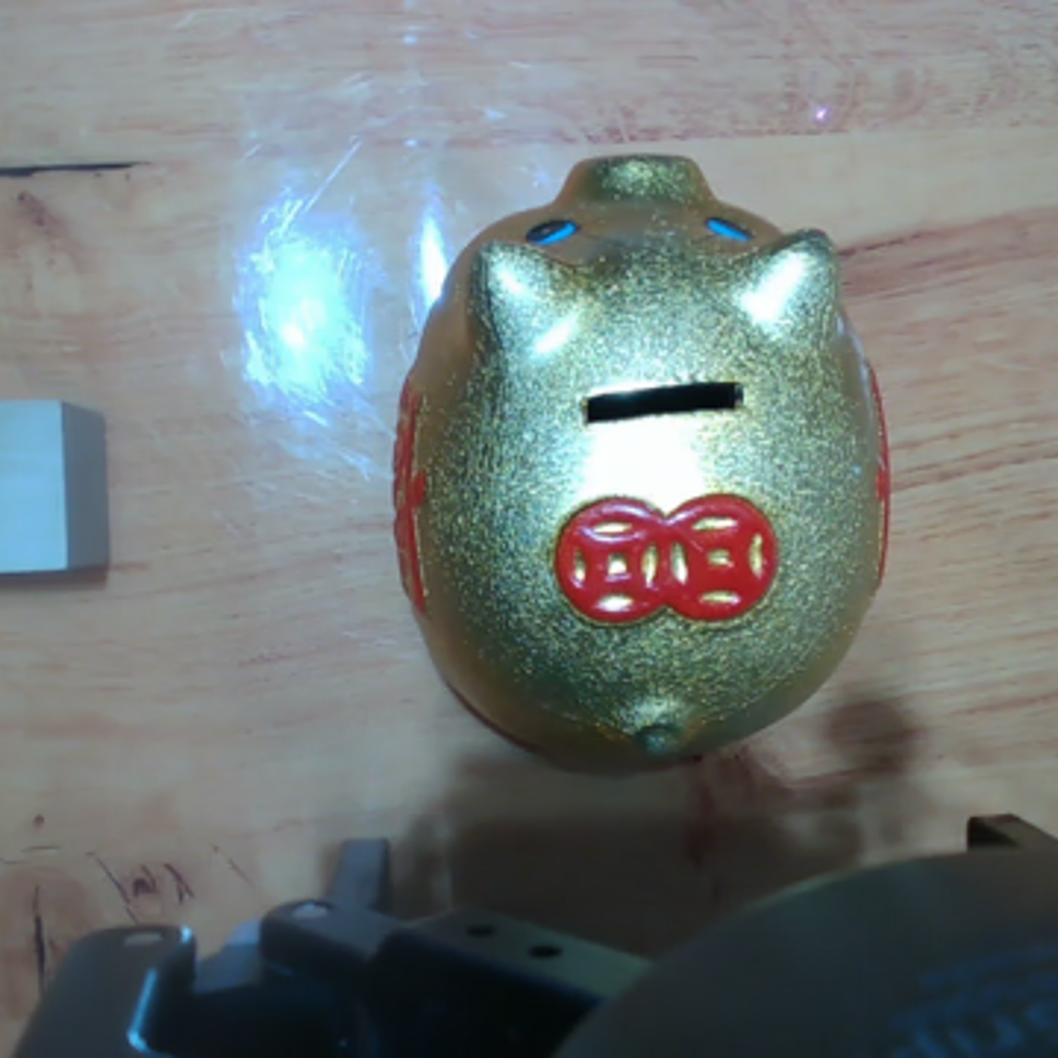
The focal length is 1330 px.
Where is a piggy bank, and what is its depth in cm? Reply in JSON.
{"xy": [645, 459], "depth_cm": 30.5}
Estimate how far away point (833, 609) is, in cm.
32.5
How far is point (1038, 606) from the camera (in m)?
0.427
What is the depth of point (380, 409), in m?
0.427
